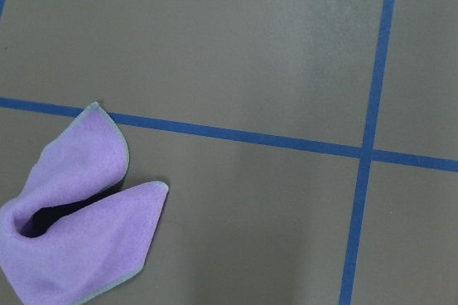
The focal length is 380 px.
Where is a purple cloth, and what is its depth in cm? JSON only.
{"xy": [93, 249], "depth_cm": 32.1}
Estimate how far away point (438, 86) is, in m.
0.340
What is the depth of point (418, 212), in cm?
33.0
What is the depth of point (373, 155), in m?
0.340
